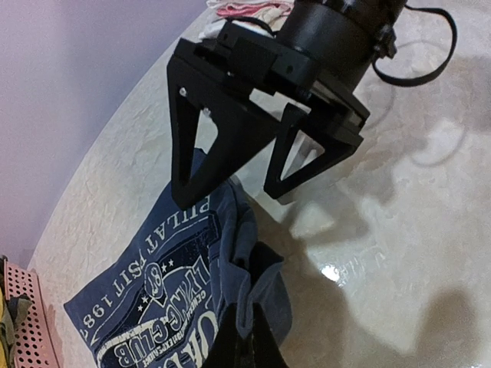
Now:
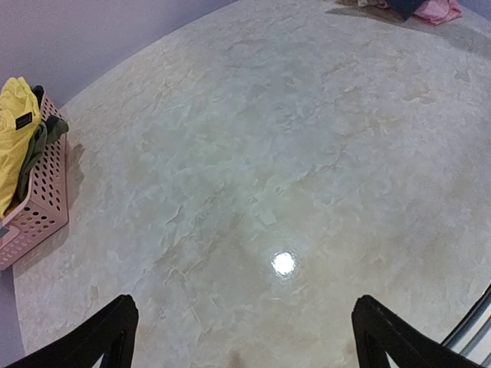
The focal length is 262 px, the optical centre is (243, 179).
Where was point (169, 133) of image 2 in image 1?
hidden
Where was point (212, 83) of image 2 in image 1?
[123, 222]
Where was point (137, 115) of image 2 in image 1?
[79, 272]
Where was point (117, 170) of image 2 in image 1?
[80, 337]
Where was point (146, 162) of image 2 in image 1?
hidden
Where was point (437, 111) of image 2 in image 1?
[396, 175]
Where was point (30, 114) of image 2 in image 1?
out of view
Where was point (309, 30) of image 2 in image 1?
hidden
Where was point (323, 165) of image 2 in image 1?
hidden
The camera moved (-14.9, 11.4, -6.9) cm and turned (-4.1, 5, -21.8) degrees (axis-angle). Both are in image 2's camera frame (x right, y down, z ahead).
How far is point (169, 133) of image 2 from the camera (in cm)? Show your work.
In image 1: hidden, so can't triangulate
Depth by eye ≈ 34.6 cm
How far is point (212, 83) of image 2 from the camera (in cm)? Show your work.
In image 1: (123, 222)
Lens distortion: too large to triangulate
Depth by eye ≈ 38.1 cm
